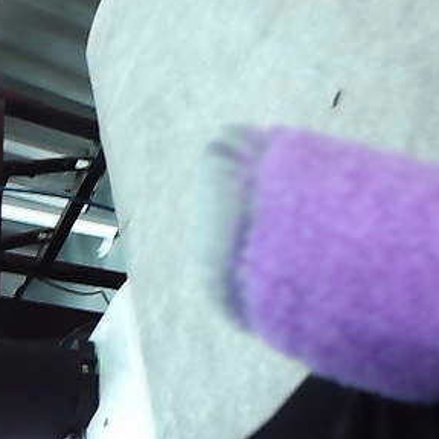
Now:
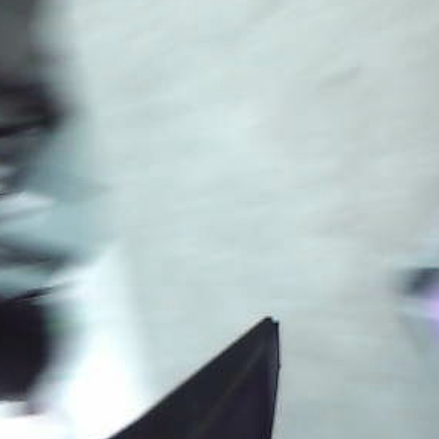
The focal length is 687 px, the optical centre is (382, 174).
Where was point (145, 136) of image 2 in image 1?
[158, 168]
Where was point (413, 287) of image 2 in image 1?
hidden
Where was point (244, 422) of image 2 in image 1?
on the gripper
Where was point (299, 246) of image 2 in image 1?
hidden
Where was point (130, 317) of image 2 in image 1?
[142, 360]
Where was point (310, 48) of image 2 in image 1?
[305, 68]
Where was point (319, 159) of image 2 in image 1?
hidden
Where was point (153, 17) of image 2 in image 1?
[167, 44]
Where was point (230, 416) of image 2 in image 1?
on the gripper
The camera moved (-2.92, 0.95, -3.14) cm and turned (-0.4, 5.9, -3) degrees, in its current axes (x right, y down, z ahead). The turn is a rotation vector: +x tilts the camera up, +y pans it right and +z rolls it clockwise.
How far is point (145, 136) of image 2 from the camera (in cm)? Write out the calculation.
In image 1: (158, 168)
Lens distortion: small
Corrected for the turn = (158, 168) rotated by (0.4, -5.9, 3) degrees = (77, 149)
Disparity in x = 77 − 145 = -68 px
Pixels from centre = 77 − 382 = -305 px
Depth = (focal length × move right − pixels from centre × move ahead) / disparity = (687 × (-2.92) − (-305) × (-3.14)) / (-68) = (-2006.04 − 957.7) / (-68) = -2963.74 / (-68) = 43.6 cm
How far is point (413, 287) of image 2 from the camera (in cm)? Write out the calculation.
In image 1: hidden, so can't triangulate
Depth by eye ≈ 25.1 cm
